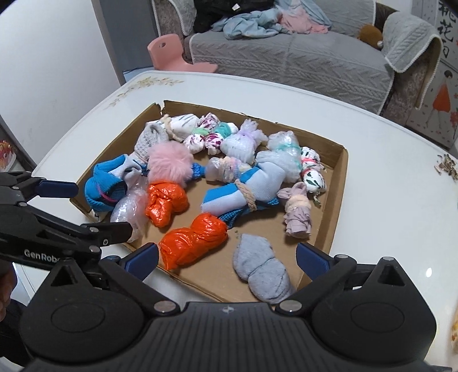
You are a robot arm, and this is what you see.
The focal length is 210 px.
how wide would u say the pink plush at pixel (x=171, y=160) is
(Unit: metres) I'd put it at 0.055 metres.
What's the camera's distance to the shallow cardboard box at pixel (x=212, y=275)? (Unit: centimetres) 21.5 centimetres.
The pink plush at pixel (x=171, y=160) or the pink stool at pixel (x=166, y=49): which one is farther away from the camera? The pink stool is deeper.
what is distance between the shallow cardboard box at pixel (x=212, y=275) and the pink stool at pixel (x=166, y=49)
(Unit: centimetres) Looks like 115.7 centimetres.
